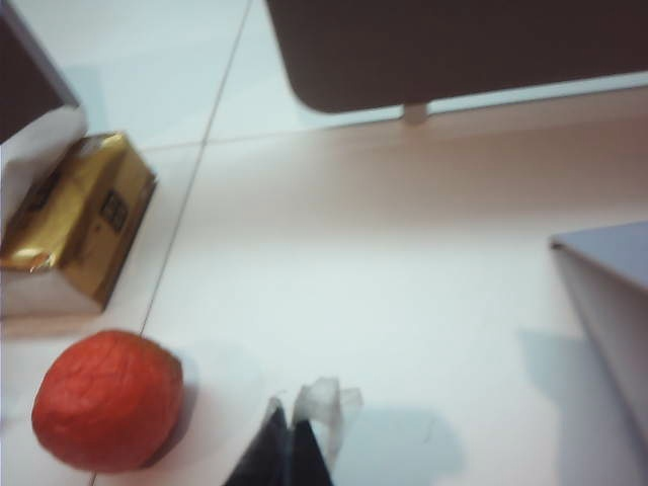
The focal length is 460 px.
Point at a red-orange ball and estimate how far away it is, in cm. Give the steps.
Location: (105, 399)
Opposite edges: (49, 369), (170, 435)
Size in pixels = sqrt((170 - 49)**2 + (435 - 369)**2) = 138 px
Real size ~ 7.1 cm
Depth = focal length * real size / size in pixels = 460 * 7.1 / 138 = 23.7 cm
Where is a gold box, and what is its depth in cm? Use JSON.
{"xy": [81, 219], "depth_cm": 32.3}
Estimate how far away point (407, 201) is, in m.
0.348
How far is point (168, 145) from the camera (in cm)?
45.4
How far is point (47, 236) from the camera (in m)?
0.313
